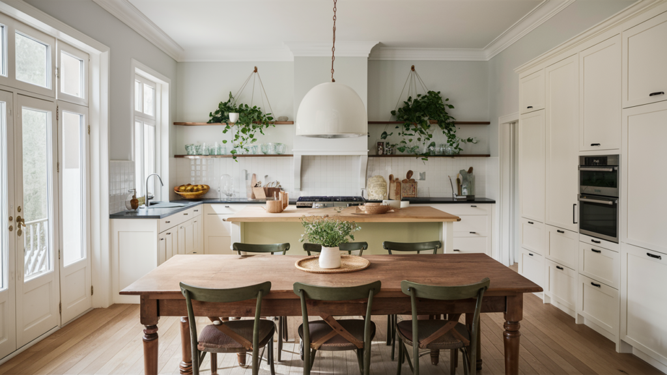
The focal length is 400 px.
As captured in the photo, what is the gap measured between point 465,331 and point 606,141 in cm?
189

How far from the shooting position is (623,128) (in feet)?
9.45

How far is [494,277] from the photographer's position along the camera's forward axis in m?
2.38

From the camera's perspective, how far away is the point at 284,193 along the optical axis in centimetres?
429

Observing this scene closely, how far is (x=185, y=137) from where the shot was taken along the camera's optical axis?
19.8 feet

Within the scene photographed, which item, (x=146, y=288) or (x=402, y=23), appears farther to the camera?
(x=402, y=23)

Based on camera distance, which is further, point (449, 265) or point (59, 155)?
point (59, 155)

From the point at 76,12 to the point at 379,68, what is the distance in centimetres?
378

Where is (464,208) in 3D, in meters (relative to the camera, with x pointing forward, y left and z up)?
(5.55, -1.80, -0.28)

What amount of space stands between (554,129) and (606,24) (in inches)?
38.8

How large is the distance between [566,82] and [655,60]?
92 centimetres

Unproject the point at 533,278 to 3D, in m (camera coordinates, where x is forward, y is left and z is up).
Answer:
(4.14, -2.06, -0.94)

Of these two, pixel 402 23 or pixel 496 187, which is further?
pixel 496 187

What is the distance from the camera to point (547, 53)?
12.2 ft

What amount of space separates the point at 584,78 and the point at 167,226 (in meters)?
4.15

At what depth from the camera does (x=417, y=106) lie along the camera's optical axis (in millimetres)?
5754

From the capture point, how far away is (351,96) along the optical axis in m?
2.75

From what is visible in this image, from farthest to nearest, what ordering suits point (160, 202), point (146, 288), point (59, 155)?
1. point (160, 202)
2. point (59, 155)
3. point (146, 288)

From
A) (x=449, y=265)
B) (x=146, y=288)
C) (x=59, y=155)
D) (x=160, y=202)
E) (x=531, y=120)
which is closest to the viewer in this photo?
(x=146, y=288)

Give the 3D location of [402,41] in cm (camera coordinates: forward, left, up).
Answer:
(549, -94, 199)

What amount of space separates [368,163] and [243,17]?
2.65 meters

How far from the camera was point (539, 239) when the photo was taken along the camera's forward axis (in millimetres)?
4008

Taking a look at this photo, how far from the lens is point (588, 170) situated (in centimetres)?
324
